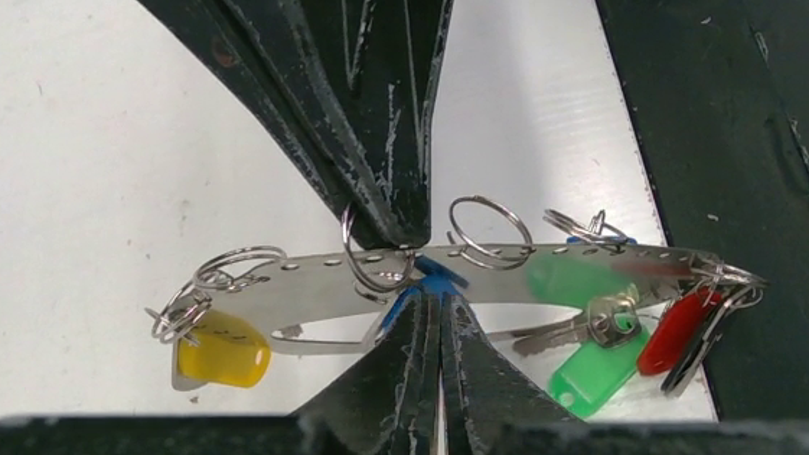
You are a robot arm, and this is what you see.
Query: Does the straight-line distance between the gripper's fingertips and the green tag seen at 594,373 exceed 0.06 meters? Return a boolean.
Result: True
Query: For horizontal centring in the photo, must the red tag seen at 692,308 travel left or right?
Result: Left.
